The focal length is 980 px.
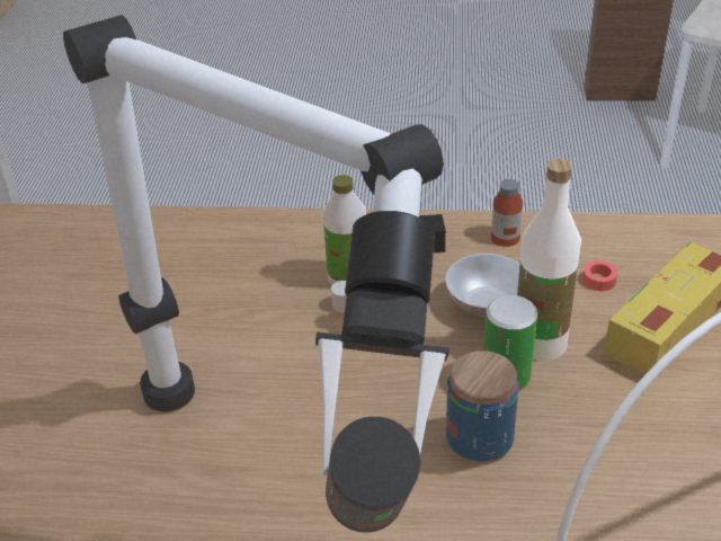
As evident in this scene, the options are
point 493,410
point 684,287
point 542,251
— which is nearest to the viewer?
point 493,410

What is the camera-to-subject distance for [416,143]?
2.873 ft

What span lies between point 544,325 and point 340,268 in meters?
0.326

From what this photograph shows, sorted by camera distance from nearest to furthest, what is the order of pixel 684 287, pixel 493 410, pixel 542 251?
pixel 493 410
pixel 542 251
pixel 684 287

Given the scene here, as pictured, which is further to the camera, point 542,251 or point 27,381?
point 27,381

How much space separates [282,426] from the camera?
4.237 ft

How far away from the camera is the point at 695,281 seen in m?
1.384

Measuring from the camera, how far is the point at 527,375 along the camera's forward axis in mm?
1317

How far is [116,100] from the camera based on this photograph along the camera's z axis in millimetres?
991

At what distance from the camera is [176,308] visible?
4.039ft

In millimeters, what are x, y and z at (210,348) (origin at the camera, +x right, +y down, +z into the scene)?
(-217, 113, 1411)

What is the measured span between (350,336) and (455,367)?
1.343ft

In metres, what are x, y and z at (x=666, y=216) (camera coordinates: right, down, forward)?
(0.504, -0.088, 1.612)

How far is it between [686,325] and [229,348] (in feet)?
2.105

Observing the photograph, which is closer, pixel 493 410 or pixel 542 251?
pixel 493 410

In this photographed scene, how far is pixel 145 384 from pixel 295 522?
0.957 feet

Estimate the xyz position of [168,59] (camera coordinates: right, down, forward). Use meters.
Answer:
(-0.183, -0.202, 0.933)

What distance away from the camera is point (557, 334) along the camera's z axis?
133.8 centimetres

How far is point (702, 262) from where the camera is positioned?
141.5cm

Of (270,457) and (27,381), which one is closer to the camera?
(270,457)

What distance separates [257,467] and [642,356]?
535 millimetres

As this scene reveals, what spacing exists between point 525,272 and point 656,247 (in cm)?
36.5

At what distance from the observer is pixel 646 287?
4.516 feet
